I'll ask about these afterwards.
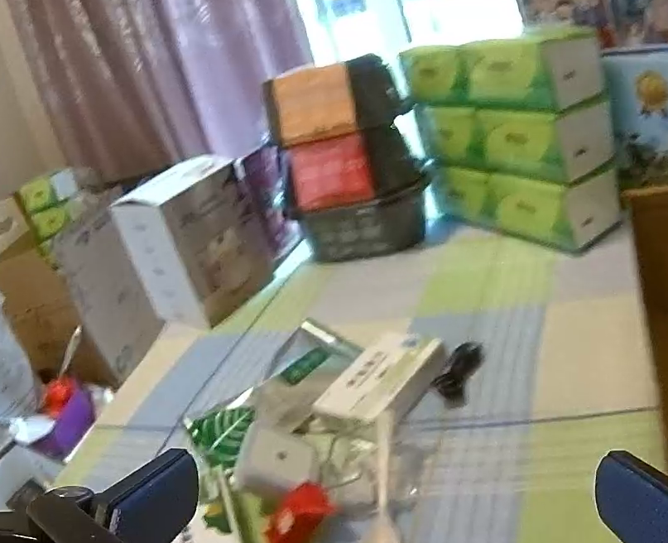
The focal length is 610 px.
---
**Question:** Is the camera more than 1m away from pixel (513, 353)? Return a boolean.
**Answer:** false

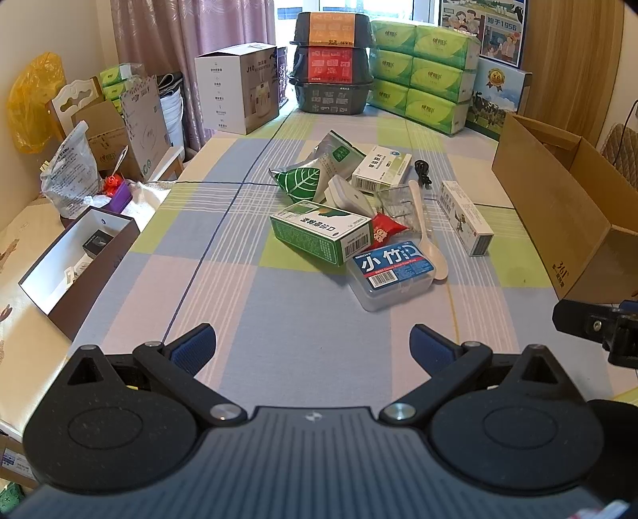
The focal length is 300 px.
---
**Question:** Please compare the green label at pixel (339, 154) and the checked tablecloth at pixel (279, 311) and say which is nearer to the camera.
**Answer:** the checked tablecloth

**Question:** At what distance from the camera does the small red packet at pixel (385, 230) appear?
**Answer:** about 0.334m

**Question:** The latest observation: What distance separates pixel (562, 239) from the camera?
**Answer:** about 0.291m

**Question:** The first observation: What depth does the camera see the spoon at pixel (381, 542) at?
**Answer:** about 0.407m

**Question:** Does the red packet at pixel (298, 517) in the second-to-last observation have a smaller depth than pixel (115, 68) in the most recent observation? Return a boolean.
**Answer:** true

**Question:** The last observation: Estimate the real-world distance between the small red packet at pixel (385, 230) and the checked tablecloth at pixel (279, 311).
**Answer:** about 0.150m

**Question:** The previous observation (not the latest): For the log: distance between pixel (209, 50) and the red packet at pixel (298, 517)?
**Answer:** about 1.609m

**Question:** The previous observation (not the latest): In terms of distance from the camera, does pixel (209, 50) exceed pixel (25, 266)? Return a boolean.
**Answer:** true

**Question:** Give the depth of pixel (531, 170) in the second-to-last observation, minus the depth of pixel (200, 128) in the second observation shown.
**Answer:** -0.881m

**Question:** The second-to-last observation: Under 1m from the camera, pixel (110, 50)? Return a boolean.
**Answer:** false

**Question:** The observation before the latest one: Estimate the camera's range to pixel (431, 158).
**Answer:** about 0.848m

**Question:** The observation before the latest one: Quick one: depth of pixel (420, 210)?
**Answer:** about 0.829m

